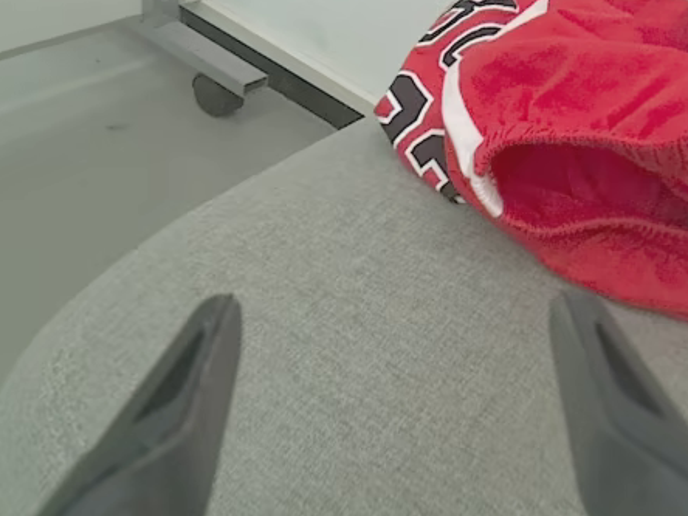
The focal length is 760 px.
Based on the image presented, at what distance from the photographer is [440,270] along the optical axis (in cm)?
30.8

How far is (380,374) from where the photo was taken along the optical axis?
0.888ft

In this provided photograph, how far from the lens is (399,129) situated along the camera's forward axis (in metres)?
0.36

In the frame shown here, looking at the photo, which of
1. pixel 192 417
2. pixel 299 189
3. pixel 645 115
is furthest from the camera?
pixel 299 189

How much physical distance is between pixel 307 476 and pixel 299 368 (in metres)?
0.04

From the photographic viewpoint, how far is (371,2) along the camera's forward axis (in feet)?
3.02

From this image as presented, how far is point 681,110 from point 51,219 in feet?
2.63

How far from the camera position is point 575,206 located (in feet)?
0.94

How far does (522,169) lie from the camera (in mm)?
289

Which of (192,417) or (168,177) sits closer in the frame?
(192,417)

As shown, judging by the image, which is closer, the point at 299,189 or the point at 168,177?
the point at 299,189

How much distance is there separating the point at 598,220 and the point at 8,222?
2.556 ft

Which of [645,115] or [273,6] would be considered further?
[273,6]

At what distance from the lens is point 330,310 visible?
291 millimetres

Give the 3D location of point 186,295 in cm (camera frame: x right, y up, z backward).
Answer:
(-6.1, -1.5, -30.1)

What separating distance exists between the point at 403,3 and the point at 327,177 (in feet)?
1.97

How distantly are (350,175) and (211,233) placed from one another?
0.07 metres

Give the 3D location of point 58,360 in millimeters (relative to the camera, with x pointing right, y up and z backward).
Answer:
(-108, -39, -290)

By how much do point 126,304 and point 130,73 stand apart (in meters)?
0.93

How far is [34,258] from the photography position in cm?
85.6

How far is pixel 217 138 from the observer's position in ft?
3.44

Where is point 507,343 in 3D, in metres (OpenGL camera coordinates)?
(0.062, -0.032, -0.281)

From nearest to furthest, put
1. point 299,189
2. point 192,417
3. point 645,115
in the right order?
point 192,417, point 645,115, point 299,189
